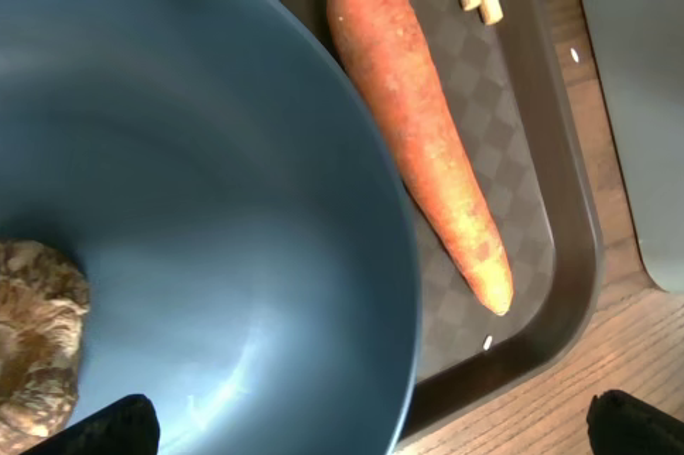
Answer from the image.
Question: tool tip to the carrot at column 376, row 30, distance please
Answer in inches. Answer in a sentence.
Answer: The gap between the jaw tips and the carrot at column 376, row 30 is about 5 inches.

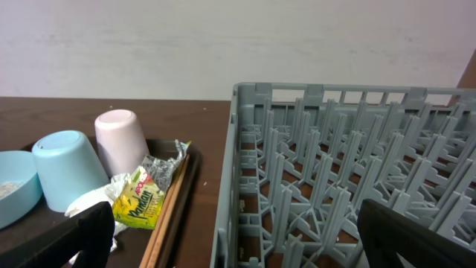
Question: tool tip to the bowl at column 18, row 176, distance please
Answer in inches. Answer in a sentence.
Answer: The gap between the jaw tips and the bowl at column 18, row 176 is about 15 inches.

